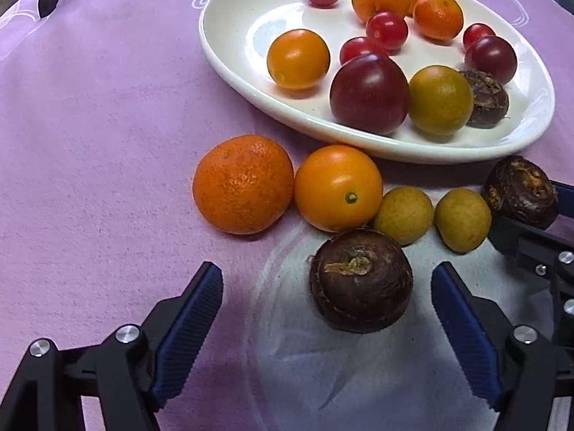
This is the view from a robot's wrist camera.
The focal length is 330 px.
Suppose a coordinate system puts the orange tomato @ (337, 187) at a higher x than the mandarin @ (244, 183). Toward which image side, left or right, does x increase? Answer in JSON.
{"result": "right"}
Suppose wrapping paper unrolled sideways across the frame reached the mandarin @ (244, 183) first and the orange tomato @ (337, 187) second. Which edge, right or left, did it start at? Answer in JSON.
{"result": "left"}
